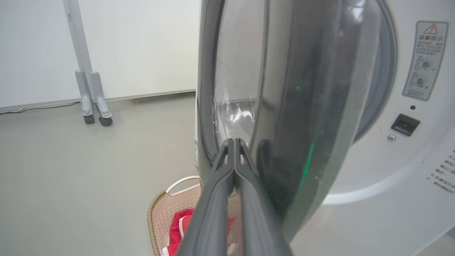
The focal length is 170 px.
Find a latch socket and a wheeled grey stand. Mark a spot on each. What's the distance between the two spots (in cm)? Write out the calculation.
Latch socket: pixel (405, 124), depth ≈ 18.3 cm
Wheeled grey stand: pixel (88, 102), depth ≈ 82.3 cm
Difference across the image ≈ 87.3 cm
Depth difference = 82.3 - 18.3 = 64.0 cm
Distance = √(difference across the image² + depth difference²) = √(87.3² + 64.0²) = 108.2 cm
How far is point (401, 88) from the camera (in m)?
0.18
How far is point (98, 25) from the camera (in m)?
0.73
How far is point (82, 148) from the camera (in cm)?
72.9
